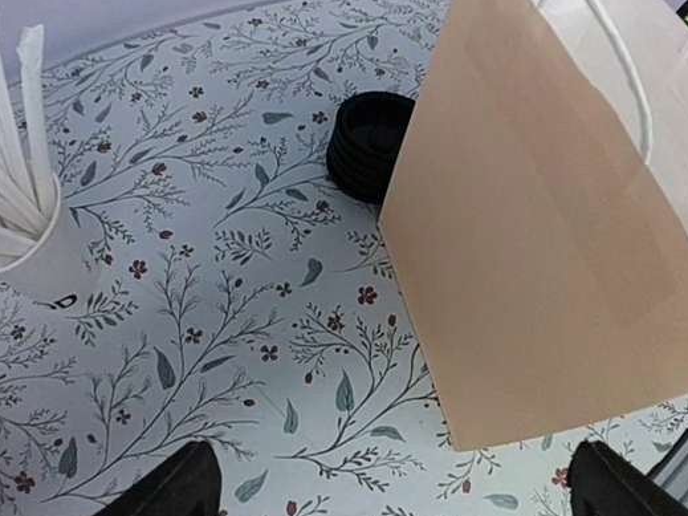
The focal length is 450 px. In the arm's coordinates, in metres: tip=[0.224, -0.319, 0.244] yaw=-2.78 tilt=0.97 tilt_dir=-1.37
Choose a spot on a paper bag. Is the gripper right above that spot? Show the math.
Paper bag: pixel (585, 283)
Where the gripper would land: (323, 472)
Error right in the picture ≈ 0.077 m
Error up in the picture ≈ 0.063 m
Picture right, in the arm's axes = (cos(yaw), sin(yaw)) = (cos(-2.78), sin(-2.78)) = (-0.935, -0.354)
Picture up, in the arm's axes = (-sin(yaw), cos(yaw)) = (0.354, -0.935)
Move = error right · picture right + error up · picture up = 0.077 · (-0.935, -0.354) + 0.063 · (0.354, -0.935) = (-0.050, -0.086) m
Target = tip + move = (0.224, -0.319) + (-0.050, -0.086) = (0.174, -0.405) m
Distance to move = √((-0.050)² + (-0.086)²) = 0.099 m
Lined up (within 0.02 m)? 0.099 ≥ 0.02, so no
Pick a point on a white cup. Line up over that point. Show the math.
White cup: pixel (57, 275)
Where the gripper would land: (323, 472)
Error right in the picture ≈ -0.207 m
Error up in the picture ≈ 0.108 m
Picture right, in the arm's axes = (cos(yaw), sin(yaw)) = (cos(-2.78), sin(-2.78)) = (-0.935, -0.354)
Picture up, in the arm's axes = (-sin(yaw), cos(yaw)) = (0.354, -0.935)
Move = error right · picture right + error up · picture up = -0.207 · (-0.935, -0.354) + 0.108 · (0.354, -0.935) = (0.232, -0.028) m
Target = tip + move = (0.224, -0.319) + (0.232, -0.028) = (0.456, -0.347) m
Distance to move = √(0.232² + (-0.028)²) = 0.234 m
Lined up to begin with (within 0.02 m)? 0.234 ≥ 0.02, so no
